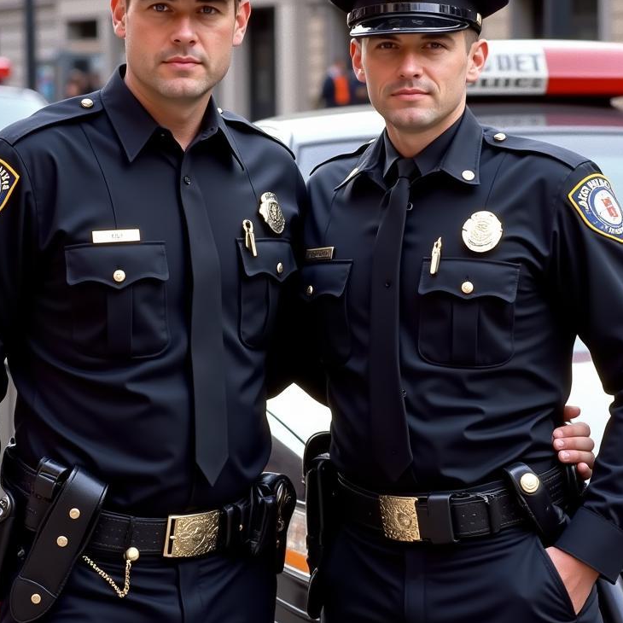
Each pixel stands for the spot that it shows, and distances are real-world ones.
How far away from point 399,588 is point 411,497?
16cm

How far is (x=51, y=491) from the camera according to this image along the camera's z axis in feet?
8.79

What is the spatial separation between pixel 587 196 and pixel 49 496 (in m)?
1.09

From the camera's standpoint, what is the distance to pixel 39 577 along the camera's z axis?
105 inches

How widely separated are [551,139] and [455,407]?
194 centimetres

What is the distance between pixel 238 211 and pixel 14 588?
80cm

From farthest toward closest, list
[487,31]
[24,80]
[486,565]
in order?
1. [24,80]
2. [487,31]
3. [486,565]

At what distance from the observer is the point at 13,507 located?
108 inches

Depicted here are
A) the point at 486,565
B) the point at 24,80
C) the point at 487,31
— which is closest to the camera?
the point at 486,565

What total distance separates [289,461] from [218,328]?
2.19ft

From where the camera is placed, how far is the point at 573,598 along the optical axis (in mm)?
2692

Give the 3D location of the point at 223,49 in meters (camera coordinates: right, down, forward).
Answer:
(-0.16, -0.48, 2.84)

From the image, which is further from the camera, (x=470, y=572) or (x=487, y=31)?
(x=487, y=31)

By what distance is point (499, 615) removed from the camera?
2.67 meters

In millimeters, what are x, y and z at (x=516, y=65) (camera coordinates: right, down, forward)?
(647, -775, 4872)

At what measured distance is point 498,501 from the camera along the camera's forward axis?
2.71m

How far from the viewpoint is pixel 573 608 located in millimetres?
2692

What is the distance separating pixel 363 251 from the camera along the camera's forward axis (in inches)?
114

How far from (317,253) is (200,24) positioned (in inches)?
19.3

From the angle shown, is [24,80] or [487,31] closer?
[487,31]

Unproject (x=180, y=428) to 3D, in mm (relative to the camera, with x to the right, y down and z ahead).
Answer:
(-231, 207, 2745)

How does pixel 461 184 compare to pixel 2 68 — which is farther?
pixel 2 68

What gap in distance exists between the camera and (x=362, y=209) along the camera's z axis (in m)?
2.96
